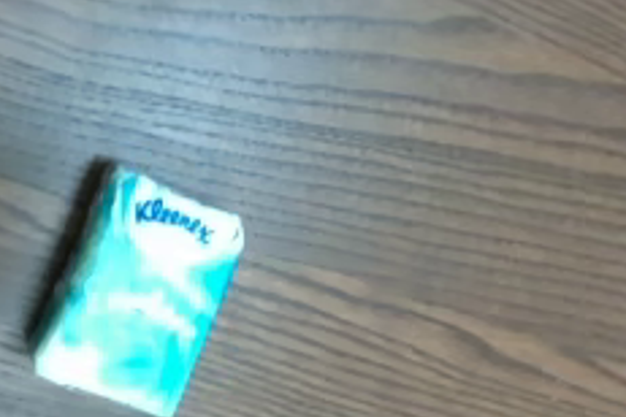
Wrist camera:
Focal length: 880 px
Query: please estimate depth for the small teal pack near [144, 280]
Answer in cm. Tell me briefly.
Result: Close to 29.6 centimeters.
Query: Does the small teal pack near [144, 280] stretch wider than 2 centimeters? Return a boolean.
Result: True
